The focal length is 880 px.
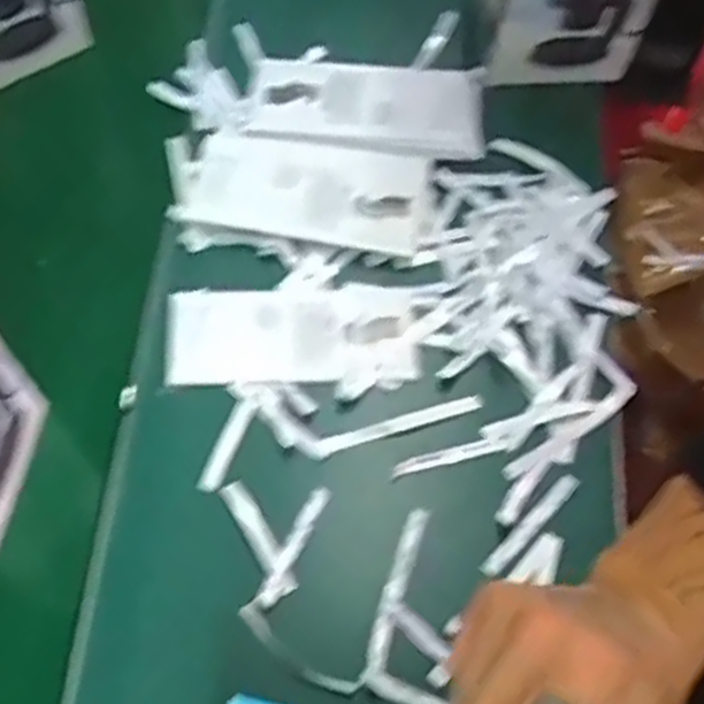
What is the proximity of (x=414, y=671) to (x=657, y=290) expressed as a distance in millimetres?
615

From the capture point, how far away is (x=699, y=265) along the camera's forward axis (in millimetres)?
991

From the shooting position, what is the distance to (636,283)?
3.399 ft

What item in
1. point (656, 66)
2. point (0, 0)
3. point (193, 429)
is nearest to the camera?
point (193, 429)

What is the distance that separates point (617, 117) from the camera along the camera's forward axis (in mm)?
1130

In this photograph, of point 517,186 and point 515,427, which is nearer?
point 515,427

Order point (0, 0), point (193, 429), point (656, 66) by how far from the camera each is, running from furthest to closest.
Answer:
point (656, 66)
point (0, 0)
point (193, 429)

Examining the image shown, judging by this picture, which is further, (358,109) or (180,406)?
(358,109)

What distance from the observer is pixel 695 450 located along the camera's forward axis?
38.9cm

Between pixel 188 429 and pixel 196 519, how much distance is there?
63 mm

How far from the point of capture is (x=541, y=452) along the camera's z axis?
625mm

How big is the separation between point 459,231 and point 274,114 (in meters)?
0.18

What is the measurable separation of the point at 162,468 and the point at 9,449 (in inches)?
3.96

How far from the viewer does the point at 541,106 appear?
76.3cm

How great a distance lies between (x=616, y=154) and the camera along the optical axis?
1.13 m

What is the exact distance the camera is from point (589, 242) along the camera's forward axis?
2.273 feet

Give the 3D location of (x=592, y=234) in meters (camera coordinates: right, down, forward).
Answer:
(0.188, -0.092, 0.693)

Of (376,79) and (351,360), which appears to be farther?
(376,79)

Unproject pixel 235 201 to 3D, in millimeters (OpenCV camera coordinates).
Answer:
(-91, -117, 687)

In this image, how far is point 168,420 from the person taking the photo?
61.2 centimetres

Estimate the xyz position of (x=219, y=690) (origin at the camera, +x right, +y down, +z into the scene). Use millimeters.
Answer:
(-85, 217, 563)

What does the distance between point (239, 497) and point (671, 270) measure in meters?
0.61
